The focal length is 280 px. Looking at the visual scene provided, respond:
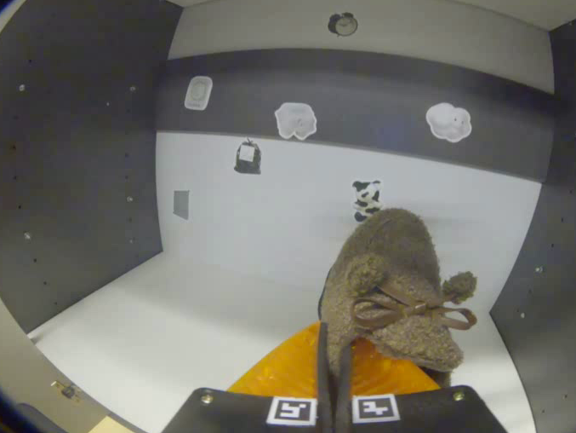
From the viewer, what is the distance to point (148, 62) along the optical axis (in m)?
0.269

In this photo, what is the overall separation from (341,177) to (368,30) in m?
0.191

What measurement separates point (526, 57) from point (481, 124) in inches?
4.69

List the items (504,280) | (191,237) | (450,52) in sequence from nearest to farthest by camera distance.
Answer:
(450,52)
(504,280)
(191,237)

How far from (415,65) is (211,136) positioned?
0.817 ft

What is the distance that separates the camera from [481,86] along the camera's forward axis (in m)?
0.197

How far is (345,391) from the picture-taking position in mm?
75

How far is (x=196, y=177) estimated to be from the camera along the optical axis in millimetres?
336

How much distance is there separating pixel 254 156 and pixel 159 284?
8.85 inches

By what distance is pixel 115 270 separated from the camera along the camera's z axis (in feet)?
1.014

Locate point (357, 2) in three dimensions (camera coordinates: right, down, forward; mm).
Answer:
(64, -269, 207)

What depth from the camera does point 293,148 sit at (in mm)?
288

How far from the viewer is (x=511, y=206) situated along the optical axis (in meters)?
0.225

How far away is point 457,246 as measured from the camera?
262 mm

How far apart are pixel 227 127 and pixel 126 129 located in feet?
0.438

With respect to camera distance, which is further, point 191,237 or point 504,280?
point 191,237

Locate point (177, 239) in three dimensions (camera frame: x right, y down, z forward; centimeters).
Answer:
(-16.5, 3.8, 38.1)

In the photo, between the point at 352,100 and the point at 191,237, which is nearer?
the point at 352,100

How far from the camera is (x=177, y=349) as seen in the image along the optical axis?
8.88 inches

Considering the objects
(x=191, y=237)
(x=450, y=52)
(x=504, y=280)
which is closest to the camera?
(x=450, y=52)

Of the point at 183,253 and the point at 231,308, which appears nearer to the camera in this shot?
the point at 231,308

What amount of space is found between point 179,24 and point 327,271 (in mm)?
429

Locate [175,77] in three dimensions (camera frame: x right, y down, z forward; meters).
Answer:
(-0.156, -0.202, 0.294)
